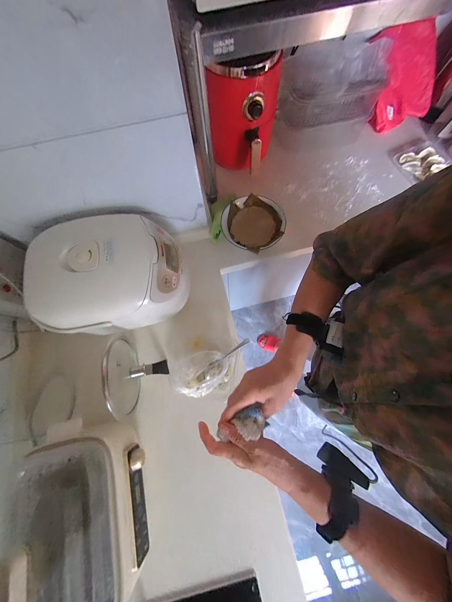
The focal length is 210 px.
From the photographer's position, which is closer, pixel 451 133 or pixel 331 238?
pixel 331 238

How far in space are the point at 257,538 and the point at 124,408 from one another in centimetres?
45.7

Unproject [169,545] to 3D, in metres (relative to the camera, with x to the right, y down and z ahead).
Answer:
(-0.126, 0.539, 0.465)

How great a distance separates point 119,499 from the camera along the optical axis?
0.40 metres

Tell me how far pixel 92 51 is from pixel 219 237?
448mm

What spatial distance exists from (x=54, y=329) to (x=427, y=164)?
1233 mm

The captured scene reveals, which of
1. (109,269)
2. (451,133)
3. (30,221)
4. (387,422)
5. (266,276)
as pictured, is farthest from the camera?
(266,276)

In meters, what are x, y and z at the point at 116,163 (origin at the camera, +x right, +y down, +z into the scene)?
(-0.227, -0.284, 0.437)

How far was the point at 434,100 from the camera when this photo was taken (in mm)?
786

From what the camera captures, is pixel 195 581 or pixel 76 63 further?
pixel 195 581

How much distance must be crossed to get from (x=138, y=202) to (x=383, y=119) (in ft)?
3.03

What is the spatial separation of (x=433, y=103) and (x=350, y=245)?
39.51 inches

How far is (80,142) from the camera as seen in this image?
386mm

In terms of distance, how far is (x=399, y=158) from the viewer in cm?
76.1

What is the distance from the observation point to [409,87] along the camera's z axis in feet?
2.60

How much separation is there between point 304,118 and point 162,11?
0.68m

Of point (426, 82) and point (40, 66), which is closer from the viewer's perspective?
point (40, 66)

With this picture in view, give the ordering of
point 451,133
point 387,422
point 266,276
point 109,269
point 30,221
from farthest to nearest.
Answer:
point 266,276 > point 451,133 > point 30,221 > point 109,269 > point 387,422

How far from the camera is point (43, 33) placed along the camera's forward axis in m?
0.26

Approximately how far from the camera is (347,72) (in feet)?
2.06

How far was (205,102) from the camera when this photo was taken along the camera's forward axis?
46.9 cm

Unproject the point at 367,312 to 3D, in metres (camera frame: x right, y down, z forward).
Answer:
(0.185, 0.015, 0.276)

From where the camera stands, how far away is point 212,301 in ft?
2.10
